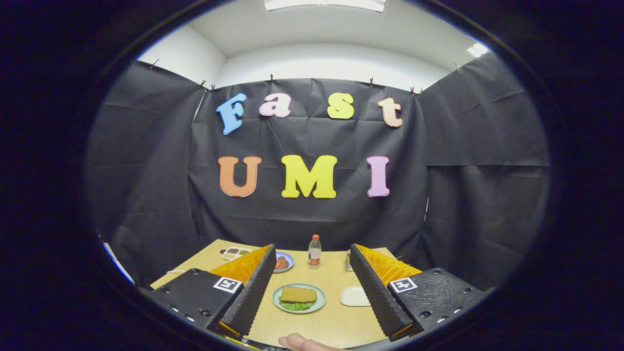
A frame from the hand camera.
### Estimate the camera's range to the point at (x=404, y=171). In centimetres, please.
99.1 centimetres.

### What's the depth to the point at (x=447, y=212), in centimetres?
72.0 centimetres.

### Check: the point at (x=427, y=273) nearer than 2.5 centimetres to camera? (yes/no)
No.

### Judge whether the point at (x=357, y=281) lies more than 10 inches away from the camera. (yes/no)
Yes.

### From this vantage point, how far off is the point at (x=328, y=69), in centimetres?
97.4 centimetres.

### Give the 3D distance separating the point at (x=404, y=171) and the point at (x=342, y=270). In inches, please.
33.2 inches.

